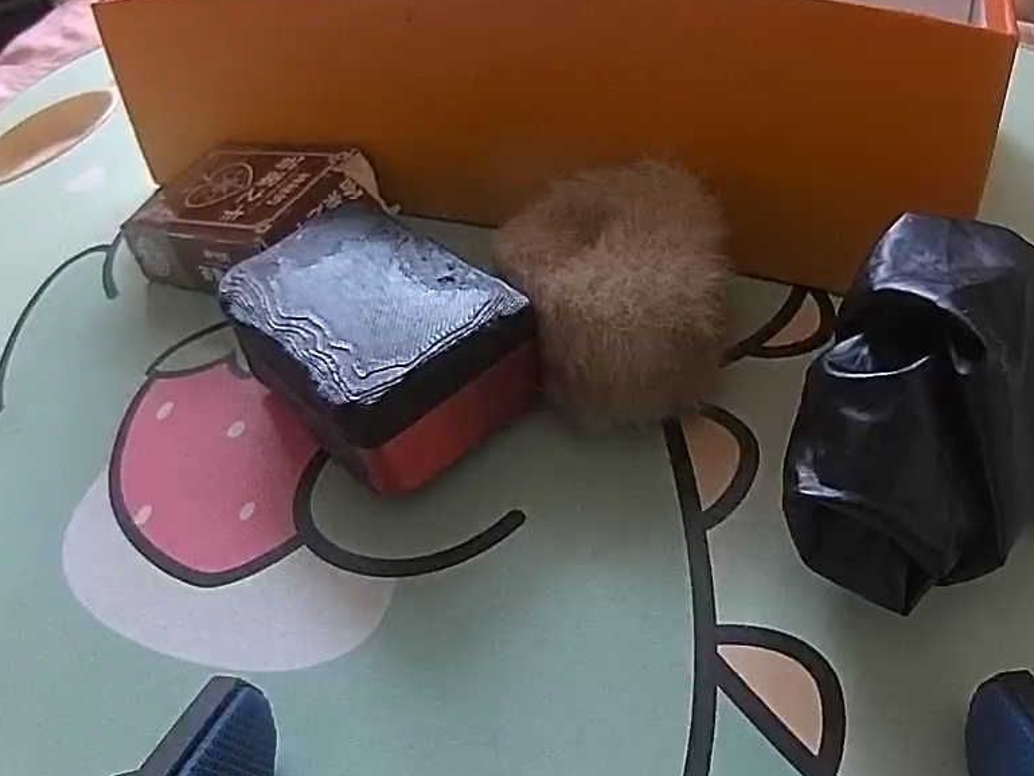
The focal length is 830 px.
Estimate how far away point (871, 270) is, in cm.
11.4
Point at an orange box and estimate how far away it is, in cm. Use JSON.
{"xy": [495, 32], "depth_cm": 15.6}
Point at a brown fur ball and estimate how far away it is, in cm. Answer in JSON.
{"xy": [621, 269], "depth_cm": 13.8}
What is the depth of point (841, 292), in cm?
17.8
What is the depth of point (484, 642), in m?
0.13
